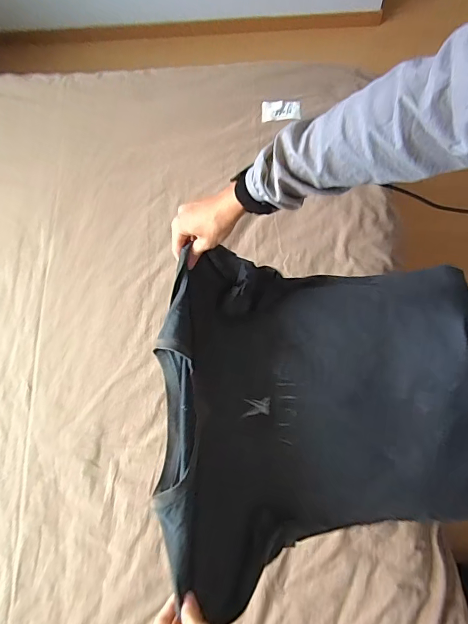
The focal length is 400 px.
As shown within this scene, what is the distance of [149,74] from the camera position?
100.2 cm

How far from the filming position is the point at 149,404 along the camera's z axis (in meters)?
0.85

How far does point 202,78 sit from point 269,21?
963mm

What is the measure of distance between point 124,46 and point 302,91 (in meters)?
1.31

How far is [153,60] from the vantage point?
188.3 cm

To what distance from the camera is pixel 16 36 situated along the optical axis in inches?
67.33

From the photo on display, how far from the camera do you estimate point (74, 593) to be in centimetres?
78.8

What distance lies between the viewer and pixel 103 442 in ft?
2.78

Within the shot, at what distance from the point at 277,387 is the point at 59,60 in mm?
2003

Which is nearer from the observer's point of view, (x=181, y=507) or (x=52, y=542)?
(x=181, y=507)

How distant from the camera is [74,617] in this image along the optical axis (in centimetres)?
79.9

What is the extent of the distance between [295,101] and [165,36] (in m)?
1.20

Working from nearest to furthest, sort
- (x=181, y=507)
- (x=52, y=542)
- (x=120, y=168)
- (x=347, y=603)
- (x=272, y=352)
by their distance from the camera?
1. (x=181, y=507)
2. (x=272, y=352)
3. (x=347, y=603)
4. (x=52, y=542)
5. (x=120, y=168)

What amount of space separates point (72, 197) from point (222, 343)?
0.61 metres

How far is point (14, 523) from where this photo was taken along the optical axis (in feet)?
2.78

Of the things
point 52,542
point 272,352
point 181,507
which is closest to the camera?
point 181,507

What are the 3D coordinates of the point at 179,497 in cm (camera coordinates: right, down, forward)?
(-6.4, 21.9, 52.3)

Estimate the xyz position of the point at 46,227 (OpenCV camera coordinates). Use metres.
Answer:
(-0.429, -0.201, 0.934)

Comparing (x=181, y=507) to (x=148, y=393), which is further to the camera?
(x=148, y=393)

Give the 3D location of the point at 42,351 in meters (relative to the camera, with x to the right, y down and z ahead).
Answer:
(-0.396, 0.074, 0.882)

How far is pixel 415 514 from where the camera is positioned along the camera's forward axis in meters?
0.71

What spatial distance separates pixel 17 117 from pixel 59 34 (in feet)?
3.65

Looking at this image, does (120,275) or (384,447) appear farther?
(120,275)
